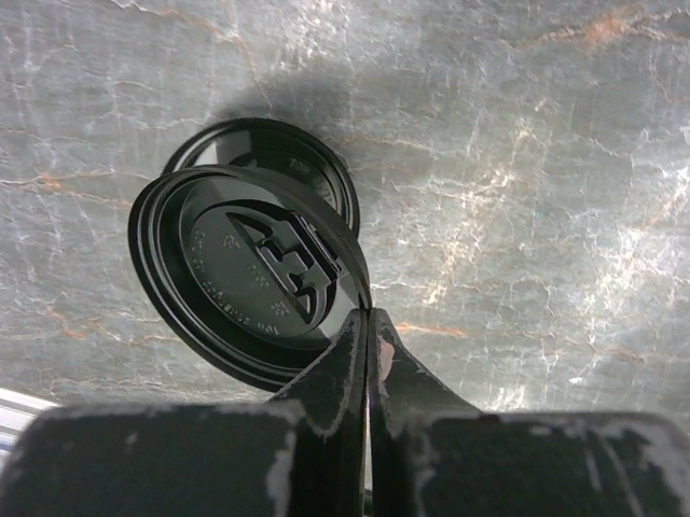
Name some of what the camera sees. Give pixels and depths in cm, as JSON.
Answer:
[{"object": "black lid", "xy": [233, 280], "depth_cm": 17.2}]

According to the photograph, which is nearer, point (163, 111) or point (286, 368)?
point (286, 368)

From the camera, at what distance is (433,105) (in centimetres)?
20.9

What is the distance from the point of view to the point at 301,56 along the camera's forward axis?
20.4 centimetres

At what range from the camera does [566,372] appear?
0.921 feet

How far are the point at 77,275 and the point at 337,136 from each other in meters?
0.174

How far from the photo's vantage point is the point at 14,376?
12.75 inches

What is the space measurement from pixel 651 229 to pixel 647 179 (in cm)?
2.9

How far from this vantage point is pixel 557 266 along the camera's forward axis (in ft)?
0.800

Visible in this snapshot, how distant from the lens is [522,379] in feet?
0.940

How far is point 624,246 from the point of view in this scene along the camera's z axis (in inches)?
9.23

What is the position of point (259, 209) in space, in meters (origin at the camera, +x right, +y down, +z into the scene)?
(-0.027, -0.016, 0.153)

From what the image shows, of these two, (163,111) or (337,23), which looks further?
(163,111)

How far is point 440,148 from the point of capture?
218mm

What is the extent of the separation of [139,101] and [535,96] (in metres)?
0.181

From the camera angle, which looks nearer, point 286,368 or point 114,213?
point 286,368

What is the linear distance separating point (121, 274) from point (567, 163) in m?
0.246

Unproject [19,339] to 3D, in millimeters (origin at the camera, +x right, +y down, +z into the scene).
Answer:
(-206, 52, 306)
